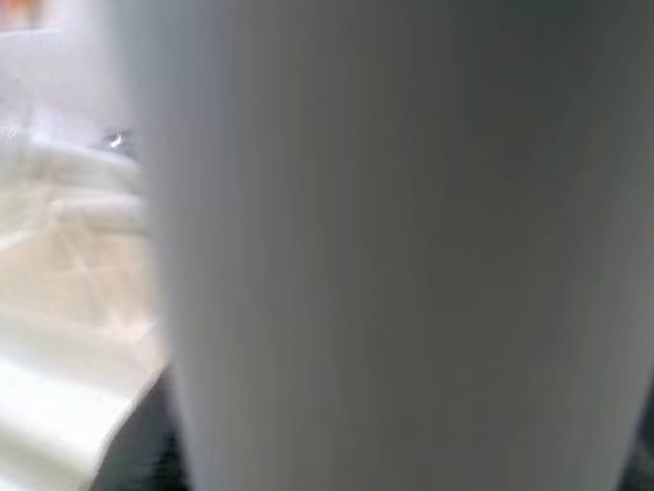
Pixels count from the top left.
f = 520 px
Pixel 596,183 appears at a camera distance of 5 cm.
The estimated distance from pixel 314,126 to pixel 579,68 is 2 cm.
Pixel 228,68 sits 5 cm from the camera.
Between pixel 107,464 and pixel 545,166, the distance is 6 cm.
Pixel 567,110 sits 4 cm from the camera.
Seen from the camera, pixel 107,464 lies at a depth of 6 cm.
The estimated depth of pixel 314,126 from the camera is 5 cm.
